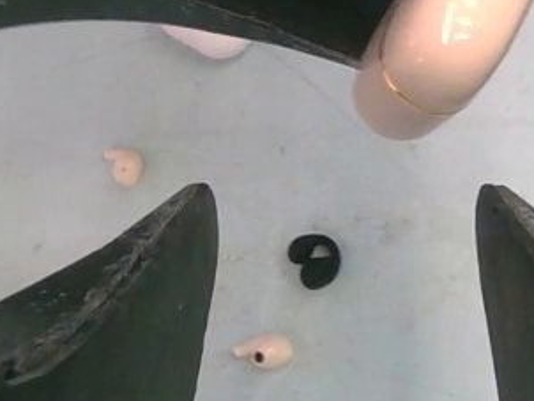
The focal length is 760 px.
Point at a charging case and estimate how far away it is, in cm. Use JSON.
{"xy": [442, 34], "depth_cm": 13.9}
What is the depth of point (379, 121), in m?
0.16
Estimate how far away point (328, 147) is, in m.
0.37
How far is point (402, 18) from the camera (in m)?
0.15
